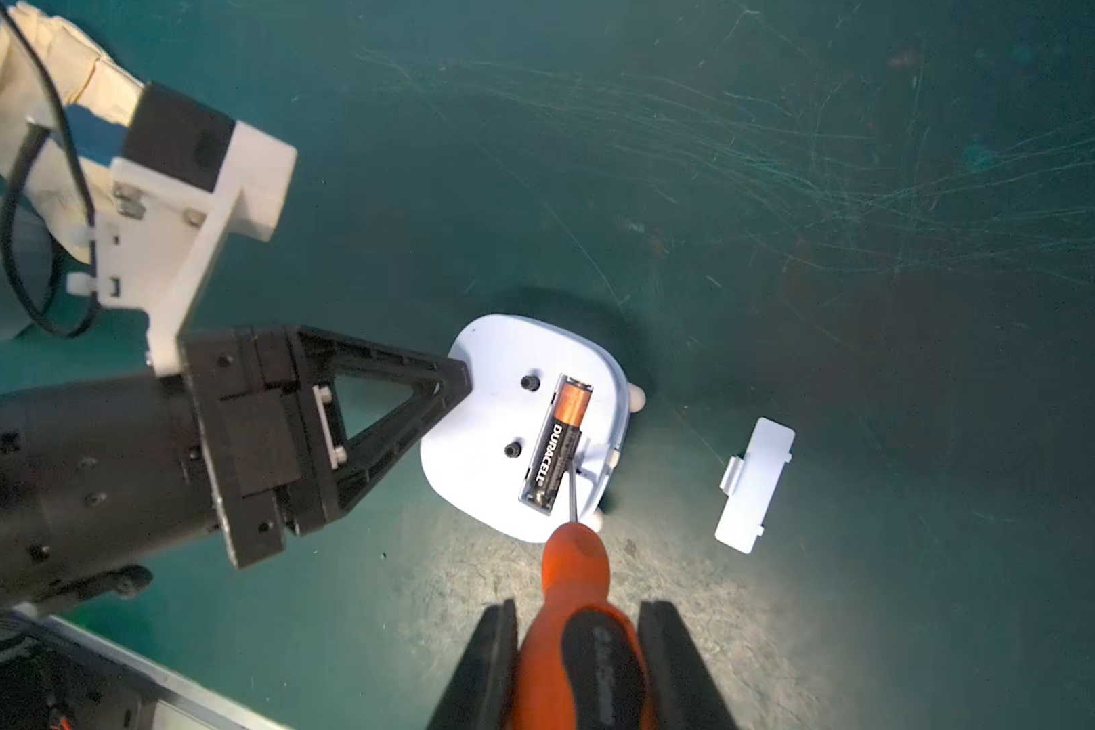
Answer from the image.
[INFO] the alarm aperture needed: 8 cm
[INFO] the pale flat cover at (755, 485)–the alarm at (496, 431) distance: 12 cm
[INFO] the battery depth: 20 cm
